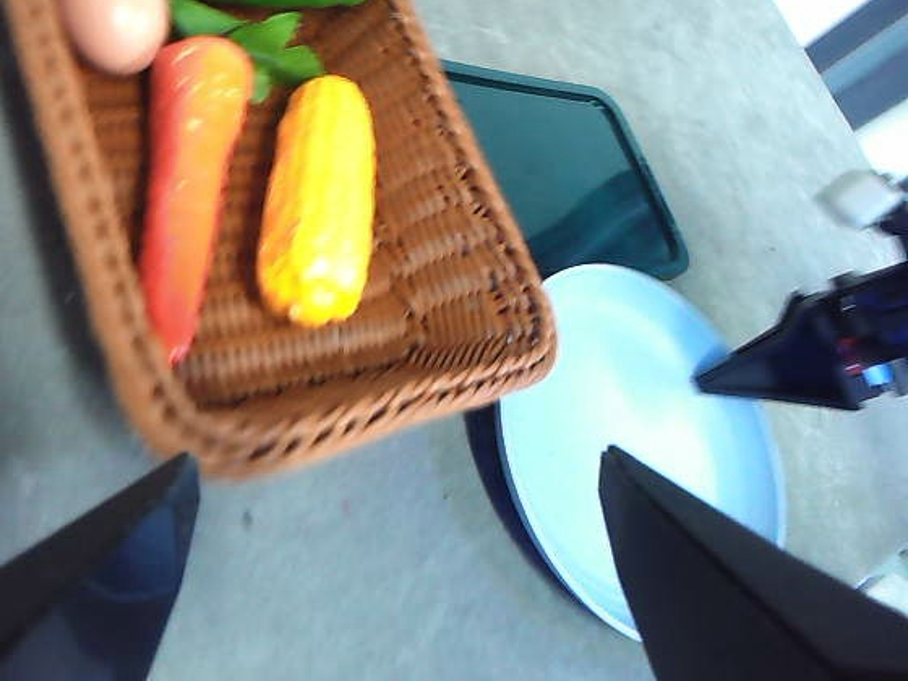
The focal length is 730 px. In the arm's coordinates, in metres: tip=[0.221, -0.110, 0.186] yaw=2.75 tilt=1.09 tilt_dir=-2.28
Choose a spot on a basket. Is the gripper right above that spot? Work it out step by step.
Basket: pixel (67, 164)
Spot straight below the gripper: (132, 661)
Error right in the picture ~ -0.068 m
Error up in the picture ~ 0.126 m
Picture right, in the arm's axes = (cos(yaw), sin(yaw)) = (cos(2.75), sin(2.75)) = (-0.924, 0.382)
Picture up, in the arm's axes = (-sin(yaw), cos(yaw)) = (-0.382, -0.924)
Move = error right * picture right + error up * picture up = -0.068 * (-0.924, 0.382) + 0.126 * (-0.382, -0.924) = (0.015, -0.142) m
Target = tip + move = (0.221, -0.110) + (0.015, -0.142) = (0.236, -0.252) m
Length of the move = sqrt(0.015**2 + (-0.142)**2) = 0.143 m
Lined up (within 0.02 m)? 0.143 >= 0.02, so no
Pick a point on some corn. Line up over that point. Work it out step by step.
Corn: pixel (316, 198)
Spot straight below the gripper: (132, 661)
Error right in the picture ~ 0.021 m
Error up in the picture ~ 0.162 m
Picture right, in the arm's axes = (cos(yaw), sin(yaw)) = (cos(2.75), sin(2.75)) = (-0.924, 0.382)
Picture up, in the arm's axes = (-sin(yaw), cos(yaw)) = (-0.382, -0.924)
Move = error right * picture right + error up * picture up = 0.021 * (-0.924, 0.382) + 0.162 * (-0.382, -0.924) = (-0.081, -0.142) m
Target = tip + move = (0.221, -0.110) + (-0.081, -0.142) = (0.140, -0.252) m
Length of the move = sqrt((-0.081)**2 + (-0.142)**2) = 0.163 m
Already lined up (within 0.02 m)? 0.163 >= 0.02, so no
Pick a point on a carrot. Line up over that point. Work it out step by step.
Carrot: pixel (187, 171)
Spot straight below the gripper: (132, 661)
Error right in the picture ~ -0.029 m (measured parallel to the ground, though from here the point appears right of the landing spot)
Error up in the picture ~ 0.163 m
Picture right, in the arm's axes = (cos(yaw), sin(yaw)) = (cos(2.75), sin(2.75)) = (-0.924, 0.382)
Picture up, in the arm's axes = (-sin(yaw), cos(yaw)) = (-0.382, -0.924)
Move = error right * picture right + error up * picture up = -0.029 * (-0.924, 0.382) + 0.163 * (-0.382, -0.924) = (-0.035, -0.162) m
Target = tip + move = (0.221, -0.110) + (-0.035, -0.162) = (0.186, -0.272) m
Length of the move = sqrt((-0.035)**2 + (-0.162)**2) = 0.166 m
Already lined up (within 0.02 m)? 0.166 >= 0.02, so no
